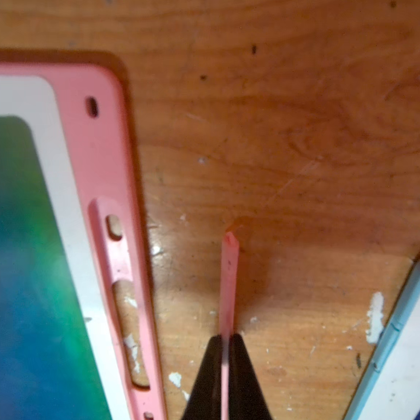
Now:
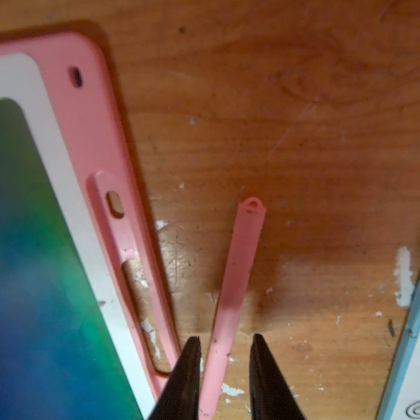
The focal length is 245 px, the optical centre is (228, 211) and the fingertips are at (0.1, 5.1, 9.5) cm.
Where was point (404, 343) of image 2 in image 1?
[368, 375]
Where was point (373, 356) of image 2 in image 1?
[340, 383]
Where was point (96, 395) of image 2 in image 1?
[69, 405]
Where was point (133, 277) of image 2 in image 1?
[122, 295]
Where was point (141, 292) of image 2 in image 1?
[128, 310]
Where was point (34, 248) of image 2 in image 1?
[23, 260]
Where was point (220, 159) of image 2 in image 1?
[224, 198]
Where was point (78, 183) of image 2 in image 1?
[80, 204]
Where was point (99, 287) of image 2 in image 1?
[87, 304]
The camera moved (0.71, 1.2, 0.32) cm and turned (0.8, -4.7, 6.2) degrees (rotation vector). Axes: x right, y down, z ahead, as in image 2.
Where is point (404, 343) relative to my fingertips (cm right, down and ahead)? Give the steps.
Same point in image 1: (368, 375)
Lens distortion: small, but non-square pixels can throw off triangulation
Depth ~ 9.9 cm
Right of the camera ~ 7.2 cm
Down from the camera ~ 5.0 cm
From the fingertips = (right, down, depth) - fingertips = (7.2, 5.0, 9.9) - (0.1, 5.1, 9.5) = (7.1, -0.1, 0.4) cm
If I closed now, would that point be between the fingertips? no
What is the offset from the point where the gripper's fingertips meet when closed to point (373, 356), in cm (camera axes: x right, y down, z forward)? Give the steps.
Same point in image 1: (340, 383)
Lens distortion: small, but non-square pixels can throw off triangulation
Depth ~ 10.7 cm
Right of the camera ~ 6.4 cm
Down from the camera ~ 5.9 cm
From the fingertips = (right, down, depth) - fingertips = (6.4, 5.9, 10.7) - (0.1, 5.1, 9.5) = (6.3, 0.8, 1.2) cm
If I closed now, would that point be between the fingertips? no
